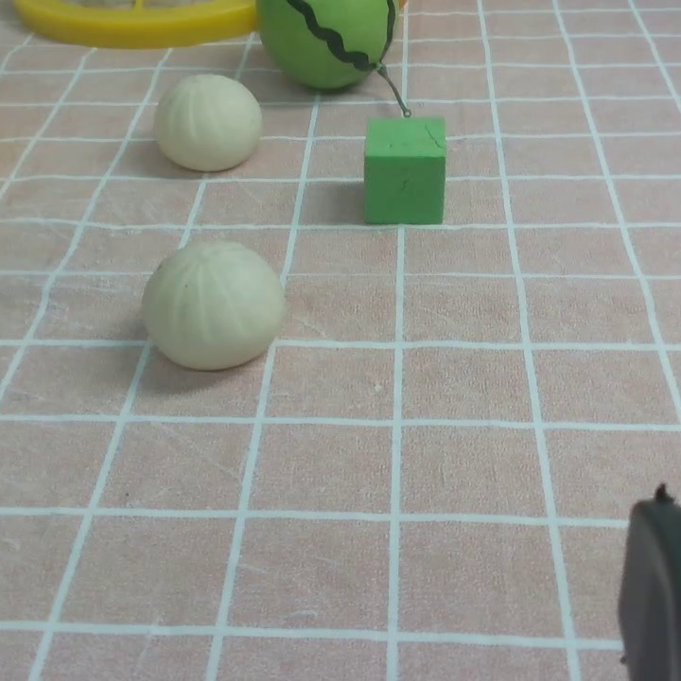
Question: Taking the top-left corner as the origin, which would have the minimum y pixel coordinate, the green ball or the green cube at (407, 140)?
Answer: the green ball

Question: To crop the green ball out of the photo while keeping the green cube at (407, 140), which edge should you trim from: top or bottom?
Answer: top

